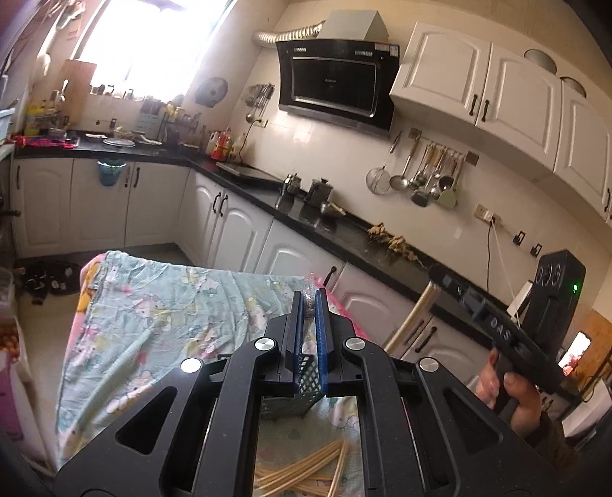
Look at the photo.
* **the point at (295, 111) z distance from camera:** 152.1 centimetres
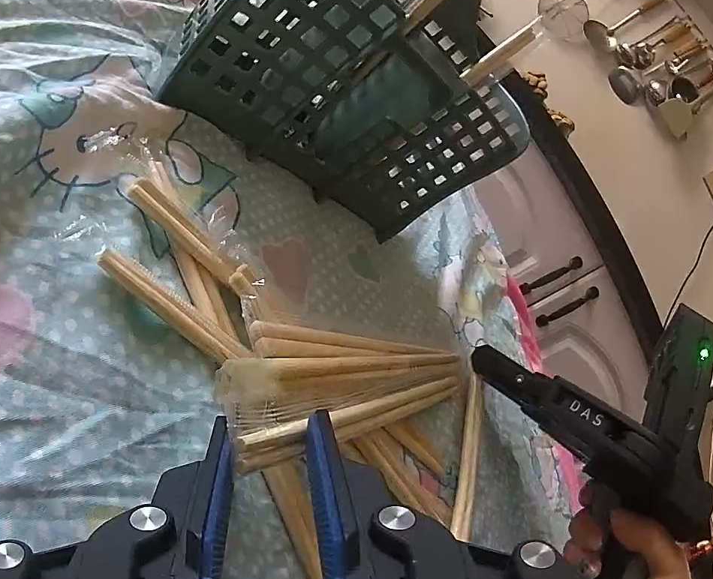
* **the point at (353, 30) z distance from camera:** 17.9 centimetres
